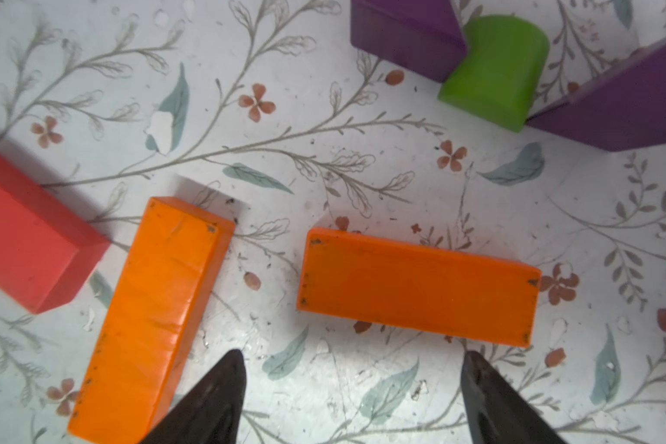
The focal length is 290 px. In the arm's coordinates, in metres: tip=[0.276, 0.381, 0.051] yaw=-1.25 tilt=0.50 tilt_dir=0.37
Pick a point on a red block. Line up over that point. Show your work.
Red block: at (8, 228)
Where the gripper would land: (357, 334)
Error right in the picture ≈ -0.128 m
Error up in the picture ≈ 0.042 m
Picture right, in the arm's axes = (cos(yaw), sin(yaw)) = (cos(-1.25), sin(-1.25)) = (0.315, -0.949)
Picture up, in the arm's axes = (-sin(yaw), cos(yaw)) = (0.949, 0.315)
Move = error right × picture right + error up × picture up = -0.128 × (0.315, -0.949) + 0.042 × (0.949, 0.315) = (0.000, 0.135) m
Goal = tip + move = (0.276, 0.381) + (0.000, 0.135) = (0.276, 0.516) m
Length of the move = √(0.000² + 0.135²) = 0.135 m
Already lined up (within 0.02 m)? 0.135 ≥ 0.02, so no
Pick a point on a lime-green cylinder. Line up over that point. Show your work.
Lime-green cylinder: at (497, 67)
Where the gripper would land: (357, 334)
Error right in the picture ≈ 0.050 m
Error up in the picture ≈ 0.097 m
Picture right, in the arm's axes = (cos(yaw), sin(yaw)) = (cos(-1.25), sin(-1.25)) = (0.315, -0.949)
Picture up, in the arm's axes = (-sin(yaw), cos(yaw)) = (0.949, 0.315)
Move = error right × picture right + error up × picture up = 0.050 × (0.315, -0.949) + 0.097 × (0.949, 0.315) = (0.108, -0.017) m
Goal = tip + move = (0.276, 0.381) + (0.108, -0.017) = (0.384, 0.364) m
Length of the move = √(0.108² + (-0.017)²) = 0.109 m
Already lined up (within 0.02 m)? 0.109 ≥ 0.02, so no
